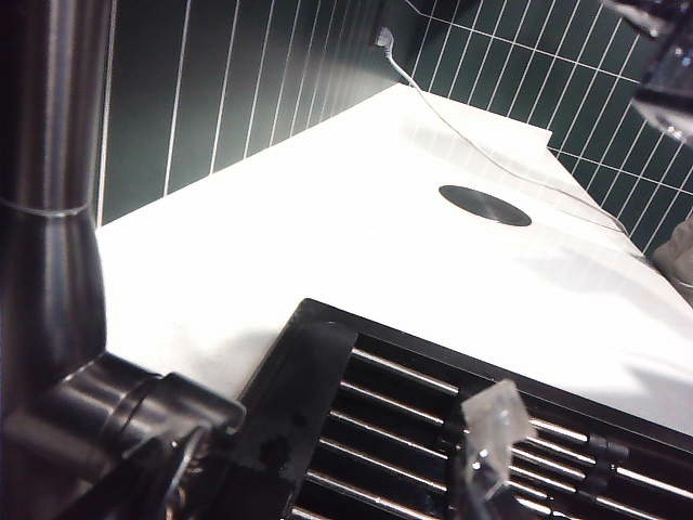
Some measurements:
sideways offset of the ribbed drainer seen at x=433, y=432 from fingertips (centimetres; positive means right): 7
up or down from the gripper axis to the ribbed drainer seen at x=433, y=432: down
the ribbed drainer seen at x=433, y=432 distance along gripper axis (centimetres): 21
